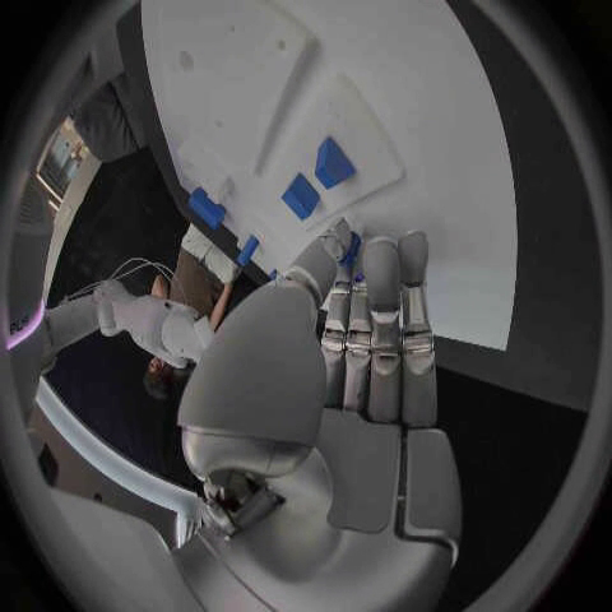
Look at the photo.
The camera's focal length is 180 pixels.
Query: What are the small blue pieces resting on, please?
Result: Several of them are on a white surface.
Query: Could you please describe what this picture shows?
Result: A fisheye view from a robot's wrist shows a grey mechanical hand reaching over a white surface with several blue objects on it, while a person and another robot arm are visible off to the side.
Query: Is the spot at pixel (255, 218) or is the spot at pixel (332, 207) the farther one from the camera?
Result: spot at pixel (255, 218)
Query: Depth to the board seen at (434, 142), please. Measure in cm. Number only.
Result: 5.3
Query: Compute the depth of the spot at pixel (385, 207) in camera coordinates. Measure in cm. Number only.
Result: 10.0
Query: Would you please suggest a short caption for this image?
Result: Robot hand at a white work surface
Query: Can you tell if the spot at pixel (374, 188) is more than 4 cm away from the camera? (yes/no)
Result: Yes.
